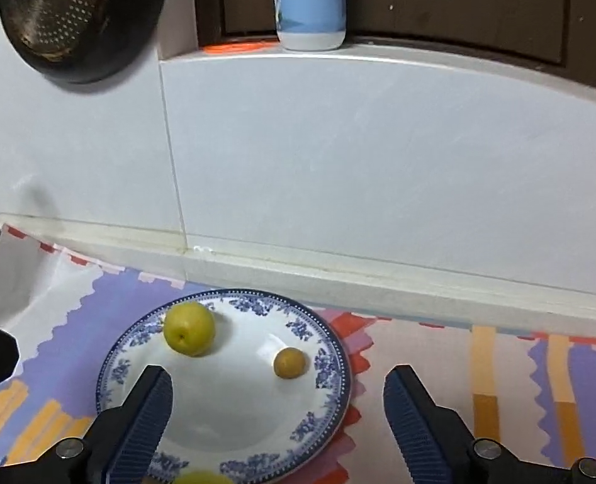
### How far from the camera would you say point (479, 401) is? Report lengths in centimeters. Just the number.
29.0

### Tell me the distance from the camera to the blue-patterned white plate at pixel (328, 399). Report lengths in centimeters. Just the number.
28.9

### I'm trying to tell which is farther from the camera, the small brownish-yellow fruit at pixel (289, 362) or point (564, 474).
small brownish-yellow fruit at pixel (289, 362)

### From where the camera stands, is the yellow-green fruit at pixel (189, 328) or point (170, 194) closer?
yellow-green fruit at pixel (189, 328)

### Between point (326, 407) and point (61, 145), which is at greater depth?
point (61, 145)

